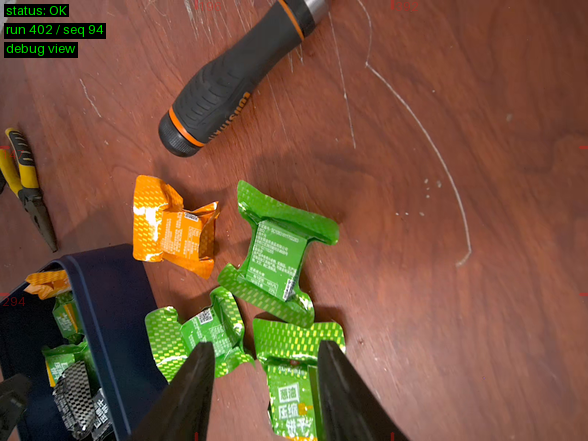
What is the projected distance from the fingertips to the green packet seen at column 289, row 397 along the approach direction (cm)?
2.8 cm.

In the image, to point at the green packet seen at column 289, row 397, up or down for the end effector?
Down.

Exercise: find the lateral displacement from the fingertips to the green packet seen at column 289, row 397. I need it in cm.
Right: 1.1 cm.

